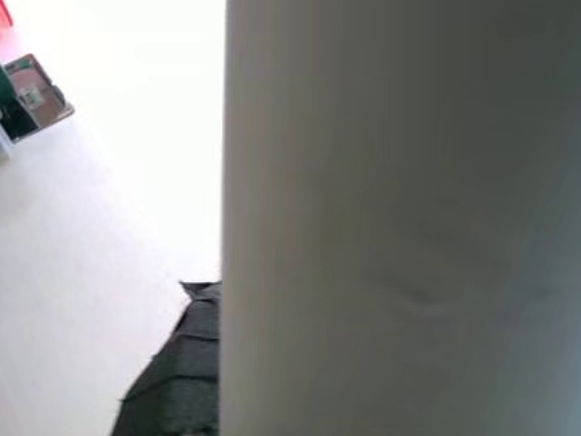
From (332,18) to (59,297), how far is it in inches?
35.33

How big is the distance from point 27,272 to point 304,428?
0.935 metres

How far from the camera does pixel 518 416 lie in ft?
0.172

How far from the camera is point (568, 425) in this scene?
55 mm

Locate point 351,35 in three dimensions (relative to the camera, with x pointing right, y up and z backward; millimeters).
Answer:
(5, 14, -42)

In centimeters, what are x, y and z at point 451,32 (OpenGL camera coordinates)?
(1.2, 1.4, -4.0)

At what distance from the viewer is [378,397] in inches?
2.04

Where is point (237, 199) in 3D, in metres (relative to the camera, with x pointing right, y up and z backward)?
(-0.005, 0.002, -0.054)

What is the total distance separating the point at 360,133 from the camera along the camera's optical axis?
0.044 meters

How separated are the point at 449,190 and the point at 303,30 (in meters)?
0.018

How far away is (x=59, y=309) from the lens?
0.836 meters

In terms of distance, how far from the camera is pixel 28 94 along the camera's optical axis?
114.5cm

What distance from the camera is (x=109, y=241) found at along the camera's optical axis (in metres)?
0.912

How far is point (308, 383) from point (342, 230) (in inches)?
0.64

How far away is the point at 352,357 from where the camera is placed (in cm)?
5.1

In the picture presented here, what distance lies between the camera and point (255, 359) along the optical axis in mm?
56

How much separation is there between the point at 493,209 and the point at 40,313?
897 mm

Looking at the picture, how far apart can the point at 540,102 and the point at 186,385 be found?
5.4 centimetres
